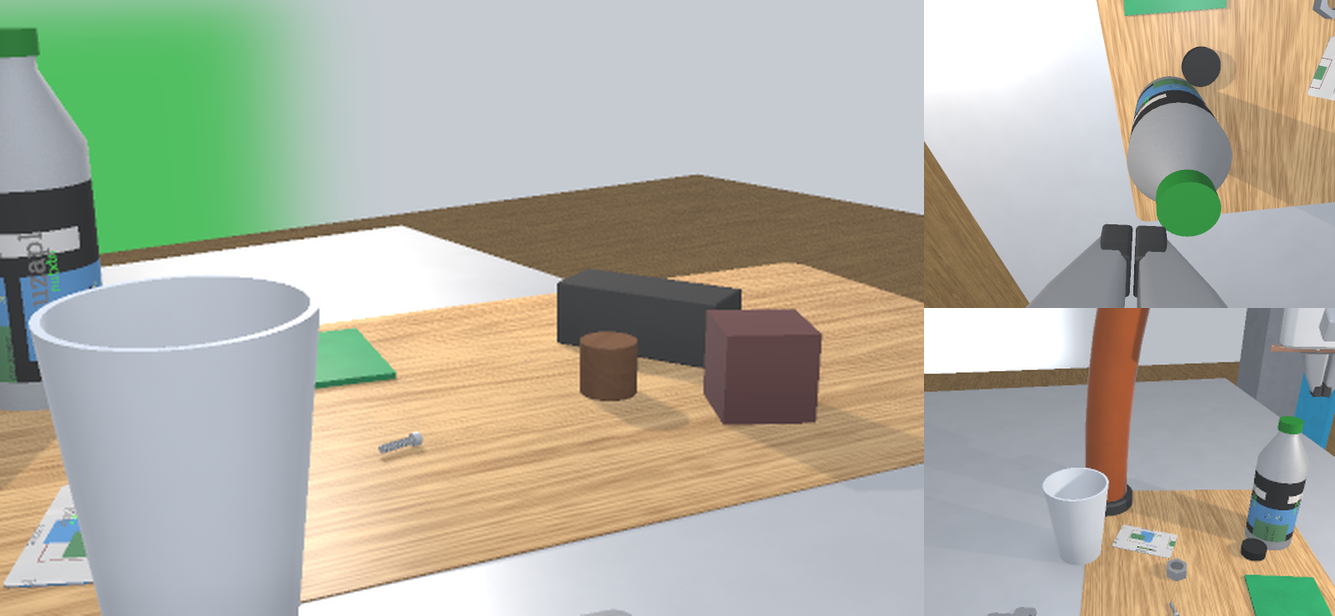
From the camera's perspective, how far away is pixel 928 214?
4.897 ft

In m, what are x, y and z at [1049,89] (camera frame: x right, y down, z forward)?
(-0.079, -0.064, 0.311)

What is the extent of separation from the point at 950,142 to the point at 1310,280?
1.554 feet

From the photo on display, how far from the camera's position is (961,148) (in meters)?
0.34

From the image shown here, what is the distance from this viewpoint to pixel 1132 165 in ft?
0.61

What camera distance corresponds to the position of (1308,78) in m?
0.29

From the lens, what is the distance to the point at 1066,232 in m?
0.38

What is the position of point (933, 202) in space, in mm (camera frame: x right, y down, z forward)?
(-930, 230, 1462)

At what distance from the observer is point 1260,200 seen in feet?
1.12

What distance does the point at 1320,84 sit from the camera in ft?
0.95

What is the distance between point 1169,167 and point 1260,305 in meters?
0.36

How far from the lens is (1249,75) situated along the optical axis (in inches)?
11.46

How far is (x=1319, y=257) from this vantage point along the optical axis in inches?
14.49

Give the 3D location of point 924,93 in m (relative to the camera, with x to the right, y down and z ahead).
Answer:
(-0.209, -0.061, 0.321)
